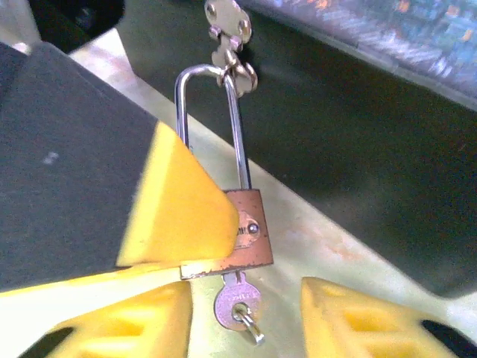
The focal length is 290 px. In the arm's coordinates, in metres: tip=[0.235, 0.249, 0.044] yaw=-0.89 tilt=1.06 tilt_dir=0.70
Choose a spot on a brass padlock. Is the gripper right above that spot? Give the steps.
Brass padlock: pixel (250, 235)
Going straight down, the gripper lands at: (246, 293)
Error right in the image ≈ 0.003 m
Error up in the image ≈ 0.015 m
Image right, in the arm's axes = (cos(yaw), sin(yaw)) = (cos(-0.89), sin(-0.89)) = (0.629, -0.777)
Image up, in the arm's axes = (-sin(yaw), cos(yaw)) = (0.777, 0.629)
Move = error right × image right + error up × image up = 0.003 × (0.629, -0.777) + 0.015 × (0.777, 0.629) = (0.014, 0.007) m
Goal = tip + move = (0.235, 0.249) + (0.014, 0.007) = (0.249, 0.256) m
Distance to move = √(0.014² + 0.007²) = 0.016 m
Lined up (within 0.02 m)? 0.016 < 0.02, so yes
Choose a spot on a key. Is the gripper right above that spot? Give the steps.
Key: pixel (237, 302)
Going straight down, the gripper lands at: (246, 293)
Error right in the image ≈ -0.003 m
Error up in the image ≈ -0.003 m
Image right, in the arm's axes = (cos(yaw), sin(yaw)) = (cos(-0.89), sin(-0.89)) = (0.629, -0.777)
Image up, in the arm's axes = (-sin(yaw), cos(yaw)) = (0.777, 0.629)
Move = error right × image right + error up × image up = -0.003 × (0.629, -0.777) + (-0.003) × (0.777, 0.629) = (-0.004, 0.000) m
Goal = tip + move = (0.235, 0.249) + (-0.004, 0.000) = (0.231, 0.249) m
Distance to move = √((-0.004)² + 0.000²) = 0.004 m
Lined up (within 0.02 m)? 0.004 < 0.02, so yes
